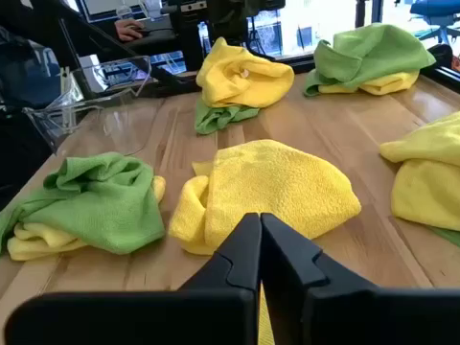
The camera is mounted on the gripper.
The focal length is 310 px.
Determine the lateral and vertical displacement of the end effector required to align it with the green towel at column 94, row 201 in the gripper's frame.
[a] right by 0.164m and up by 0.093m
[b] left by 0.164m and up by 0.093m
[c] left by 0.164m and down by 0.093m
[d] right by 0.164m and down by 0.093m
c
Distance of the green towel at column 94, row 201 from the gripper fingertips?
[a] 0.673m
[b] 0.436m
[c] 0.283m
c
